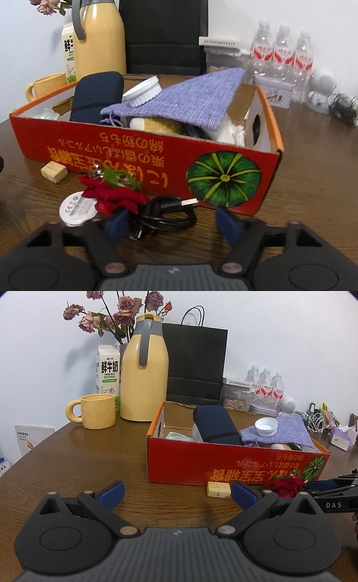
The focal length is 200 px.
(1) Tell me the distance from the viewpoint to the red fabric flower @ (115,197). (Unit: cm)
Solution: 13.1 cm
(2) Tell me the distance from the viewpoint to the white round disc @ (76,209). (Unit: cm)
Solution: 14.4 cm
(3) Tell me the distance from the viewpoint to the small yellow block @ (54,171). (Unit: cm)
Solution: 19.3 cm
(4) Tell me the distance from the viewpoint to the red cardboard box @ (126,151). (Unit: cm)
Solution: 16.3 cm
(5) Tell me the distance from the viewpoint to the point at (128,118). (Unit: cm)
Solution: 19.2 cm
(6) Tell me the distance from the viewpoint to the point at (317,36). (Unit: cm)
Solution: 42.5 cm
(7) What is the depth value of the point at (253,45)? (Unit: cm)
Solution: 49.1 cm
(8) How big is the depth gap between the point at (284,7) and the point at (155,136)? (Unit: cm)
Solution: 27.5 cm
